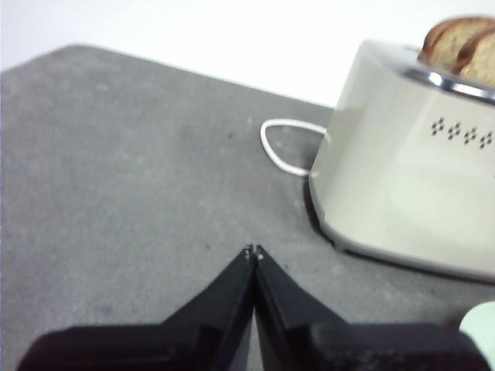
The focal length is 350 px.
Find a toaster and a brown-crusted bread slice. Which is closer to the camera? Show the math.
Toaster: pixel (403, 173), depth: about 28.9 cm
Brown-crusted bread slice: pixel (475, 65), depth: about 31.9 cm
Depths: 28.9 < 31.9
Closer to the camera: toaster
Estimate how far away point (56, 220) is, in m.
0.293
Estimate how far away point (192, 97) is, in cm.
61.5
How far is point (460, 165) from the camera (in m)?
0.281
